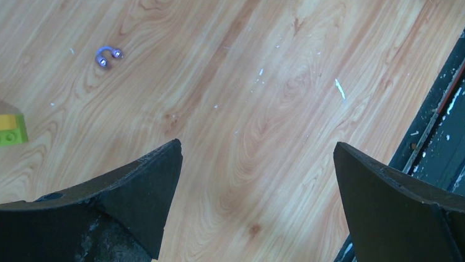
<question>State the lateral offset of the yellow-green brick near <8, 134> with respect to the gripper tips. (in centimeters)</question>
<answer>Left: 26.8 centimeters</answer>
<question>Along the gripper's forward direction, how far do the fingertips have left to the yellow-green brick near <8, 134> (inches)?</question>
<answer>3.2 inches</answer>
